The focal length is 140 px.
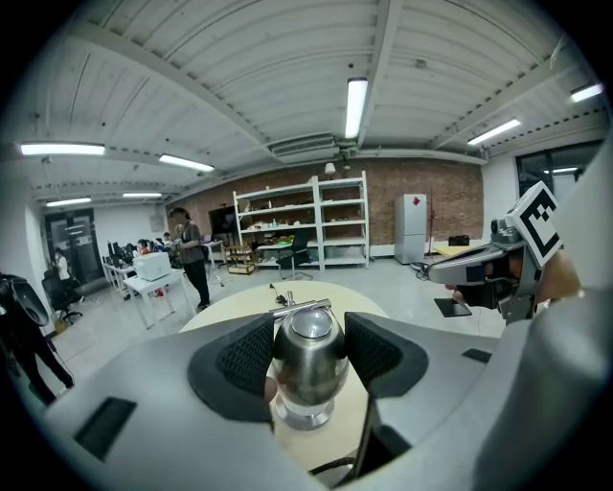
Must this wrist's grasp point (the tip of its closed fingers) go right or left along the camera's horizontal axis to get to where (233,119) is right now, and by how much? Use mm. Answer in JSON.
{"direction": "left", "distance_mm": 1057}

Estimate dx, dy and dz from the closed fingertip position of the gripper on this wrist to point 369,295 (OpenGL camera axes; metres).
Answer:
(0.858, -0.706, -1.811)

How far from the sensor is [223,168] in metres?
3.313

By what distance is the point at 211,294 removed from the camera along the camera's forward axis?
2.240 m

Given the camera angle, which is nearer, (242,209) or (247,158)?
(247,158)

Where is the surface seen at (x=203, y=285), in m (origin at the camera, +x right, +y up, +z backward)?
(-1.528, -0.611, -1.777)

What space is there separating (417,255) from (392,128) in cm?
265.1

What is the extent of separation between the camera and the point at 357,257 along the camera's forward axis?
3.113m

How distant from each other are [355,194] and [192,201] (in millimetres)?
5127

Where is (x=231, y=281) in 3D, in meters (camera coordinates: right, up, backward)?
(-1.633, -0.806, -2.769)

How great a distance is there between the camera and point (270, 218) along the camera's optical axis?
3.591m

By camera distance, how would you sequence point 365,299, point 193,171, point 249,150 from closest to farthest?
point 365,299 < point 249,150 < point 193,171

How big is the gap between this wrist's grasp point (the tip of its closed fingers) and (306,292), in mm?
792

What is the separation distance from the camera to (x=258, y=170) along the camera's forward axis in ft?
11.137

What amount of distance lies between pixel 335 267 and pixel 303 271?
2.378 feet

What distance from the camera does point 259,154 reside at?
9.617 ft

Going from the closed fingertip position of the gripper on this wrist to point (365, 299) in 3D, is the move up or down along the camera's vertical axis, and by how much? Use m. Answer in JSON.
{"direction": "down", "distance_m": 0.248}

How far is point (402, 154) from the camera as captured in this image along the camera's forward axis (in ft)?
8.363

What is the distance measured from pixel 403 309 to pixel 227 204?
15.255 ft

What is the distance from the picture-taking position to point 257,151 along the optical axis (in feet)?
9.034

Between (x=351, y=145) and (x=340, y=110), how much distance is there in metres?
0.906

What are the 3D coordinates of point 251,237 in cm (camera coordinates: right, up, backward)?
(-156.6, 15.9, -376.4)

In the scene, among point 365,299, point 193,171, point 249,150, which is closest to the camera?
point 365,299

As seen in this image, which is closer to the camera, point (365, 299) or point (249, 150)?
point (365, 299)

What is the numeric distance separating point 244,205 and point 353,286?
128.98 inches

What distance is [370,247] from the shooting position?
3.294 meters

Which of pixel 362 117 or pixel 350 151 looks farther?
pixel 350 151
